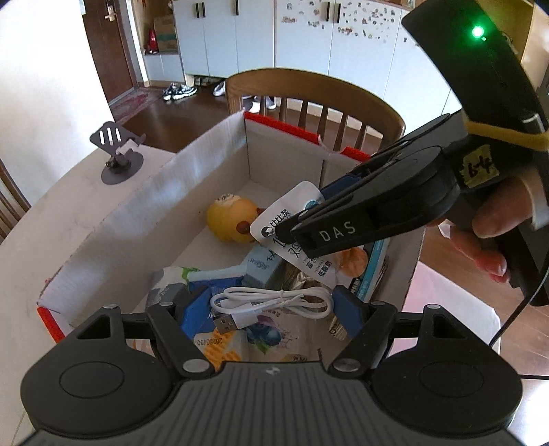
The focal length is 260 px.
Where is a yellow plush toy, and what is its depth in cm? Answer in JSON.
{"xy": [230, 220], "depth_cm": 23.2}
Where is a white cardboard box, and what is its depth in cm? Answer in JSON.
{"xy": [206, 151], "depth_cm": 24.4}
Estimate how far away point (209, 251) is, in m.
0.280
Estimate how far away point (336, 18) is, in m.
1.153
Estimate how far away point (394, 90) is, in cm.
135.0
